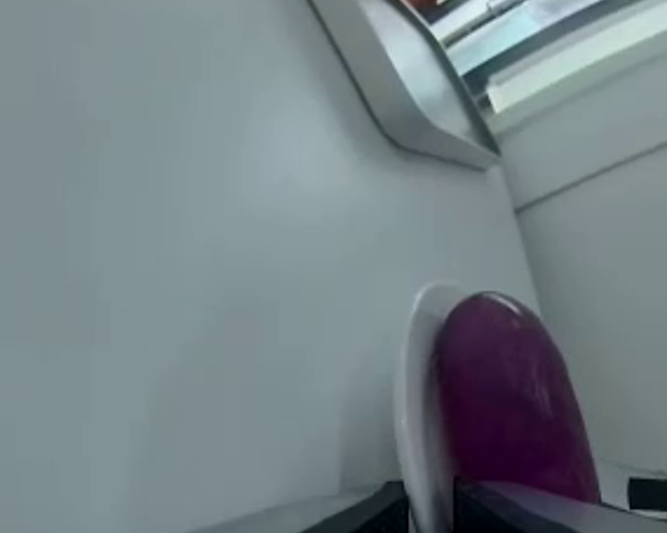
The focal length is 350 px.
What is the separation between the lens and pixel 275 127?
174 mm

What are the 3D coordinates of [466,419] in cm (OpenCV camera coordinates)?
(4.4, 5.2, 10.7)

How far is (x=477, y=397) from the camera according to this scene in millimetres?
108

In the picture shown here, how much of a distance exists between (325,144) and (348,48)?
0.383ft

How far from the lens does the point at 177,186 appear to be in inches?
4.73

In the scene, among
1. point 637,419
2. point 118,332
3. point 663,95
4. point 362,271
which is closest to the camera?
point 118,332

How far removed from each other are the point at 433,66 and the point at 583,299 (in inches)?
19.72

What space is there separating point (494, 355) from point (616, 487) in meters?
0.140

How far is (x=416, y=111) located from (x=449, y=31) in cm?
280.3

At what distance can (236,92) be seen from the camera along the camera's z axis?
16.3cm

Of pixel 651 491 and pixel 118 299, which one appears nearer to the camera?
pixel 118 299

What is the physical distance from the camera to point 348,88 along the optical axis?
0.848ft

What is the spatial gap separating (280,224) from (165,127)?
56 mm

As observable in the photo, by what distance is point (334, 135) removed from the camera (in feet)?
0.701

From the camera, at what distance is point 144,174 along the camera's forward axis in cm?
11.2

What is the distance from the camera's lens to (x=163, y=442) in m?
0.082

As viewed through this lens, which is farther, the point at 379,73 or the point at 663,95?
the point at 663,95

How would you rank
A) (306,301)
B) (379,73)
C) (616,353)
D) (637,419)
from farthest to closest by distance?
1. (616,353)
2. (637,419)
3. (379,73)
4. (306,301)

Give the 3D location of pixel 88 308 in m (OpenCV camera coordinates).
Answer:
(-0.062, 0.009, 0.085)

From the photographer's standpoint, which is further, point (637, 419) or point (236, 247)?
point (637, 419)

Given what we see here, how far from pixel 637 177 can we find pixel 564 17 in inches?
63.05

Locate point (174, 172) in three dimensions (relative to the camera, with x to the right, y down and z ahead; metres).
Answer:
(-0.055, -0.032, 0.122)

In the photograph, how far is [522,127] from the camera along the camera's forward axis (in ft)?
2.900
